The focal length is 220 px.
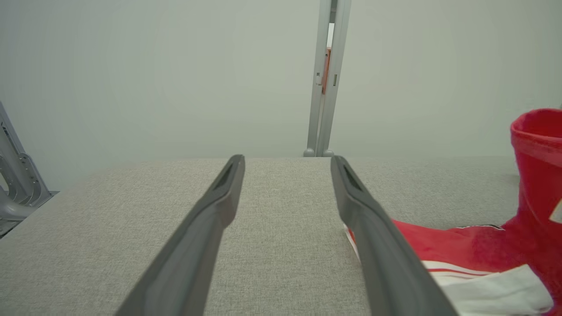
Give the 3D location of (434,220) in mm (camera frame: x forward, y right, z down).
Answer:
(287, 211, 96)

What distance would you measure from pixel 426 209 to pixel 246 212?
10.23 inches

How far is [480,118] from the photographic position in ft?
2.474

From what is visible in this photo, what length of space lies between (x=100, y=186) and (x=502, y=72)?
1148 millimetres

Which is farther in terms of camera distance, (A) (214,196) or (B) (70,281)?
(B) (70,281)

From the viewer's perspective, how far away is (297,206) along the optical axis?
0.304 metres

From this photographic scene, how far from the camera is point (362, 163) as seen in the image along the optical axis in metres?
0.442

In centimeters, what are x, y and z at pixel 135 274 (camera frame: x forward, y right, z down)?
(21.3, -14.9, 12.8)

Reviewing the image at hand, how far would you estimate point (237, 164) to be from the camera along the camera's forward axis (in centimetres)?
9.6

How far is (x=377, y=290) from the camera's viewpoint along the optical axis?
0.201ft

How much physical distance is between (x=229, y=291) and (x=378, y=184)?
0.278m

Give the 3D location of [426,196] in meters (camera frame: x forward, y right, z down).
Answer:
(0.333, 0.232, 0.074)

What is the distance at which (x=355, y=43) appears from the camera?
2.031 feet

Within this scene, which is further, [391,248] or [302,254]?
[302,254]

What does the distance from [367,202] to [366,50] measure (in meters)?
0.672

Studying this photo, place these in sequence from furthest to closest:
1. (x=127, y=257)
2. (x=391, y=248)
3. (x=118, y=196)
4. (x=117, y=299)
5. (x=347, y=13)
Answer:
(x=347, y=13)
(x=118, y=196)
(x=127, y=257)
(x=117, y=299)
(x=391, y=248)

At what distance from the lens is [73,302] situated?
0.186 m

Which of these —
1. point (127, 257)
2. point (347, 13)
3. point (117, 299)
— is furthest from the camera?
point (347, 13)

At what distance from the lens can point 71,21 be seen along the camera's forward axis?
545 mm

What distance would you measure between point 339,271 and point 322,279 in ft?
0.069

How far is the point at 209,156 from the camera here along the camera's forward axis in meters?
0.761

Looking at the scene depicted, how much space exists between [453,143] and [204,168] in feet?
2.935

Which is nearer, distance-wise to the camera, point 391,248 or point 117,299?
point 391,248
